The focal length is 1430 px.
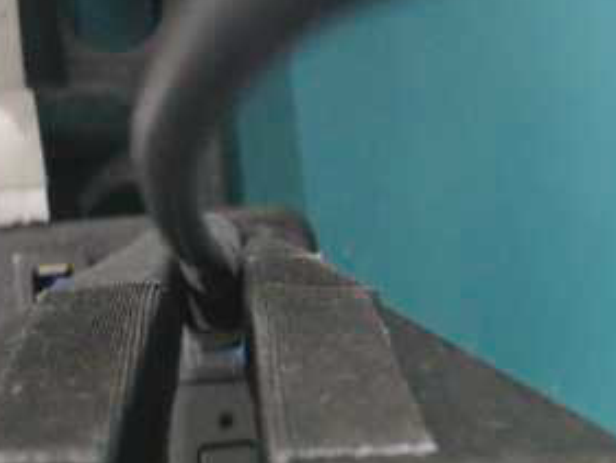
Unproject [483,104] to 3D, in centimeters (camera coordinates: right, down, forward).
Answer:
(3.1, -2.2, 25.3)

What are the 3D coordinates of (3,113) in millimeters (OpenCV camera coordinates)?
(-40, -15, 185)

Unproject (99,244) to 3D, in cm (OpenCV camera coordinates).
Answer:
(-2.7, 0.2, 18.4)

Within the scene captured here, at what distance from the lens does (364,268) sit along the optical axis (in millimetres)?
246

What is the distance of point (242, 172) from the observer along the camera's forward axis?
244 mm

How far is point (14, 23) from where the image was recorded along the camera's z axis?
8.33 inches

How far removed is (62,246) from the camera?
184 mm

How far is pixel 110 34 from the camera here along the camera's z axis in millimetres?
245

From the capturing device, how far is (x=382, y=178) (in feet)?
0.814

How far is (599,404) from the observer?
25.2cm

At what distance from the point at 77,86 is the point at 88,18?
0.021 m

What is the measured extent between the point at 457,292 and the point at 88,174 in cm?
6.8

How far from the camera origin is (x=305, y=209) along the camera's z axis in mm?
245

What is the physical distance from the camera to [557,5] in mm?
257
